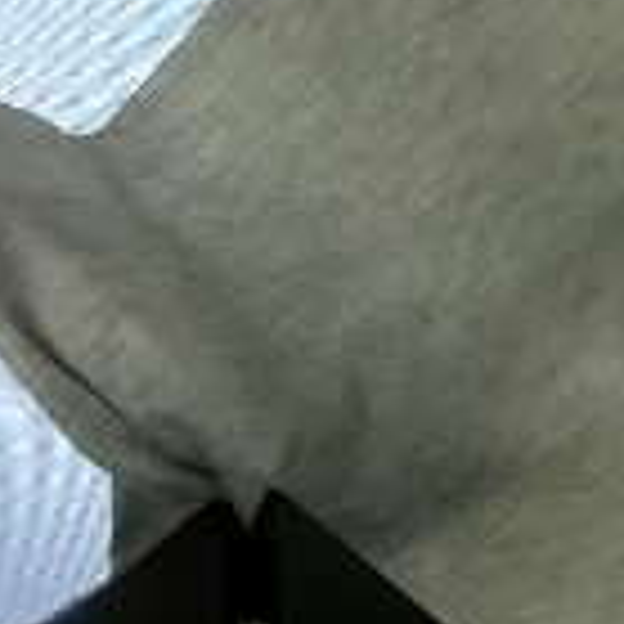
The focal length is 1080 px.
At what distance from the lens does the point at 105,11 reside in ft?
0.754

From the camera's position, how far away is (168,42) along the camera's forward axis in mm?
236

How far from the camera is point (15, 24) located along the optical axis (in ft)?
0.741

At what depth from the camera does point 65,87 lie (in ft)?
0.759

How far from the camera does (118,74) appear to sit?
23.4 cm

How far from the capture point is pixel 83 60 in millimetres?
231

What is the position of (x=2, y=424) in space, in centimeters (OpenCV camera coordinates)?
(-7.2, 2.6, 24.6)

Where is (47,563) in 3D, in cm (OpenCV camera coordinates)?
(-6.4, 6.1, 25.6)

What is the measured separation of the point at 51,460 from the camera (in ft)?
0.822

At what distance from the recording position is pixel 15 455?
0.249m

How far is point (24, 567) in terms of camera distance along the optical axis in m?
0.255
